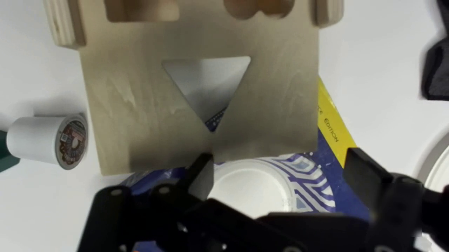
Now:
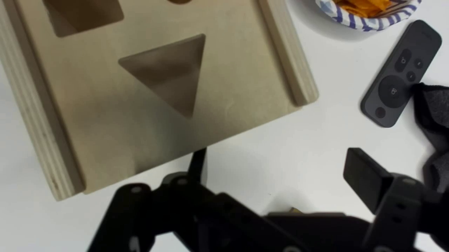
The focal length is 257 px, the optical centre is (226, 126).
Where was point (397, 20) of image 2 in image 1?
out of view
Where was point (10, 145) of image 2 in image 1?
out of view
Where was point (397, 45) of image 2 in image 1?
out of view
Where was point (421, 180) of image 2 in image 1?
[422, 64]
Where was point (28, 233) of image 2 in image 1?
[19, 25]
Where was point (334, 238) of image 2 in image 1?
on the gripper
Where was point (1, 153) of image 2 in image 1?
out of view
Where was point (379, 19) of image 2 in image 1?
out of view
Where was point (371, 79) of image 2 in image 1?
out of view
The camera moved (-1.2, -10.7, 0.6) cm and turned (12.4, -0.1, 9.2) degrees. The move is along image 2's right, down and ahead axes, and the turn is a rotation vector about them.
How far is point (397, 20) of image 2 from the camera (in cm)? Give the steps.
In image 1: out of view, so can't triangulate
Estimated depth ≈ 27.0 cm
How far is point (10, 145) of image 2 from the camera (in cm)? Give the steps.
In image 1: out of view, so can't triangulate
Estimated depth ≈ 23.7 cm
